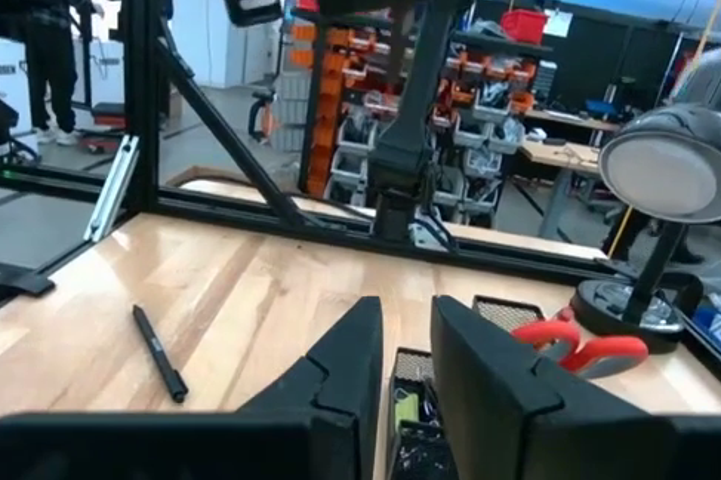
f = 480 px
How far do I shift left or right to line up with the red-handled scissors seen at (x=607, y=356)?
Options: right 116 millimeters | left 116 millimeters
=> right 116 millimeters
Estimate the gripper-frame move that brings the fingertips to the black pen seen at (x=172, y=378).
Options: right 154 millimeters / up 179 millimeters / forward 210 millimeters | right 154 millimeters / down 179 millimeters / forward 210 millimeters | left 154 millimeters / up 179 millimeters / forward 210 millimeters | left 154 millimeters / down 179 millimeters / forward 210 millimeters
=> left 154 millimeters / down 179 millimeters / forward 210 millimeters
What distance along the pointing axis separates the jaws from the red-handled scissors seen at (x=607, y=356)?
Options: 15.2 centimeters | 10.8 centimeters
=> 10.8 centimeters
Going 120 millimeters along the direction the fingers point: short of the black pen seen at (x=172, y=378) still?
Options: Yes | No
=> Yes
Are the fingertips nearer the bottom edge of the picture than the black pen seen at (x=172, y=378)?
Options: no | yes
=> no
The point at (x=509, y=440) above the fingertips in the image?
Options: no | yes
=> no
